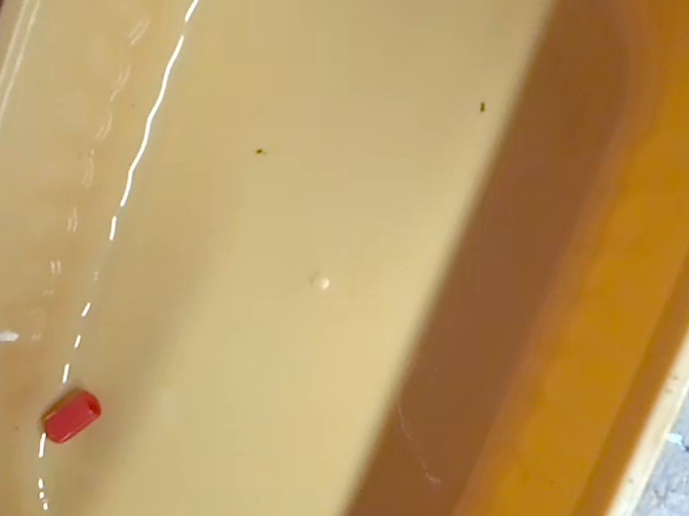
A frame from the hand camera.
How far does the spot at pixel <507, 459> sit from the spot at pixel <243, 156>, in millimeters?
about 118 mm
What's the camera depth reading for the spot at pixel <546, 515>, in millimeters?
about 177 mm
Compute the depth of the spot at pixel <148, 5> in camera coordinates. Give it in millimeters.
about 207 mm
What is the direct line distance between the spot at pixel <399, 108> and the spot at pixel <546, 515>, in millimeters?
about 116 mm
Can you tell how far the spot at pixel <197, 34> is from the camera, in millimeters?
about 216 mm
